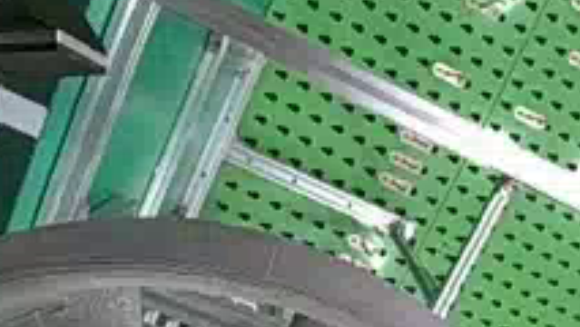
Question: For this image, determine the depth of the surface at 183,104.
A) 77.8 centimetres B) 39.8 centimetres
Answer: A) 77.8 centimetres

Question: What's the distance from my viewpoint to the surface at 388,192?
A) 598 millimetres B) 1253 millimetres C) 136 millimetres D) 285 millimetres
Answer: B) 1253 millimetres

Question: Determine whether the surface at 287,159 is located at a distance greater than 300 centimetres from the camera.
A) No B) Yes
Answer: A) No

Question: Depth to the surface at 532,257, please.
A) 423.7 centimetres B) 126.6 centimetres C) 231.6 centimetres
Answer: B) 126.6 centimetres

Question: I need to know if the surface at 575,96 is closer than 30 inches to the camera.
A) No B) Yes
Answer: A) No

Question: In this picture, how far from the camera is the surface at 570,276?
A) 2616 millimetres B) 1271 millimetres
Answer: B) 1271 millimetres

